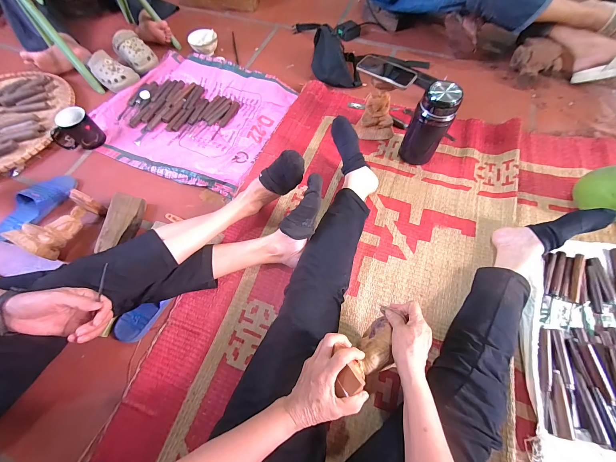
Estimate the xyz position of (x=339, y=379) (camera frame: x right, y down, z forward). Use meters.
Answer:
(0.047, 0.226, 0.398)

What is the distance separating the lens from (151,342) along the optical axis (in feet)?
1.86

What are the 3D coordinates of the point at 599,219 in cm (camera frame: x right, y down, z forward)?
(59.9, -2.4, 53.8)

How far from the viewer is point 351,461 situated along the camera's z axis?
443 millimetres

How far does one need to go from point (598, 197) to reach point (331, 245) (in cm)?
63.8

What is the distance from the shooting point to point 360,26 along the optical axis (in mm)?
1032

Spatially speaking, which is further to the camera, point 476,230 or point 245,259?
point 476,230

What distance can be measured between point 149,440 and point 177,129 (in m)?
0.81

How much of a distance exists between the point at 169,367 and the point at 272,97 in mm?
810

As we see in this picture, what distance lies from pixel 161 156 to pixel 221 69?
0.38 metres

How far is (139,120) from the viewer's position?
85.7cm

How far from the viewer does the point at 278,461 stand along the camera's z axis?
38.2cm

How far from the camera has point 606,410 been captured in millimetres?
482

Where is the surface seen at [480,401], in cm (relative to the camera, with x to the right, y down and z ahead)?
(27.3, 27.0, 41.4)

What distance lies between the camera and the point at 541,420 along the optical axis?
47.5 centimetres

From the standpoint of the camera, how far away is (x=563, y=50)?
2.814 feet

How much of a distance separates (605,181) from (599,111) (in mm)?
443

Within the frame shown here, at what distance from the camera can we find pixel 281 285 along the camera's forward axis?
2.050 ft

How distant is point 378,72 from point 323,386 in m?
1.21

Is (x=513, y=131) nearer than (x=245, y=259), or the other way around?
(x=245, y=259)

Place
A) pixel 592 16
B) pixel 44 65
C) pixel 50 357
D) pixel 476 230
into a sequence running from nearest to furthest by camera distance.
pixel 50 357, pixel 476 230, pixel 592 16, pixel 44 65

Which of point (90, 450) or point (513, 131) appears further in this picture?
point (513, 131)

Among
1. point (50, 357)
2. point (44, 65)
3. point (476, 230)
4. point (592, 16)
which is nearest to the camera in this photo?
point (50, 357)
